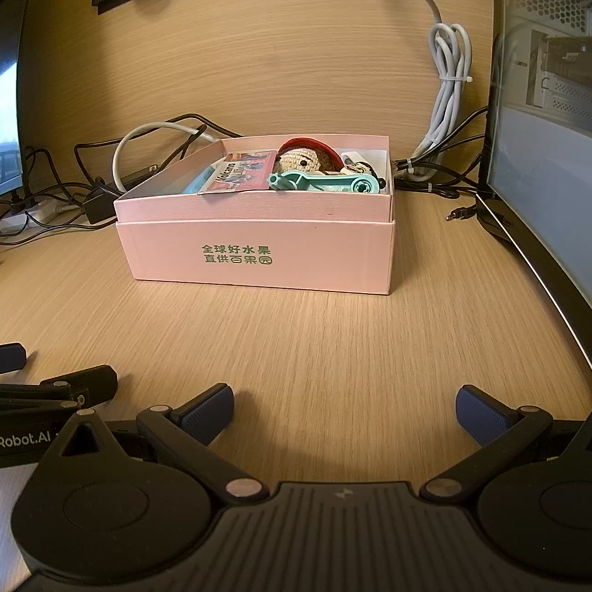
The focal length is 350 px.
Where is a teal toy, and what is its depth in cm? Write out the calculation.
Location: (292, 179)
Opposite edges: (267, 179), (378, 183)
Span in the image = √((378 − 267)² + (183 − 179)²) = 111 px
Physical span ≈ 6.5 cm
Depth = focal length × physical span ÷ span in the image = 350 × 6.5 ÷ 111 = 20.5 cm
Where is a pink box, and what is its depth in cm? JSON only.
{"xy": [333, 241], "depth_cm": 19.3}
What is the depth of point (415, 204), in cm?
34.2
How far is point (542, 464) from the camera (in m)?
0.06
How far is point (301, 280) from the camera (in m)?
0.21
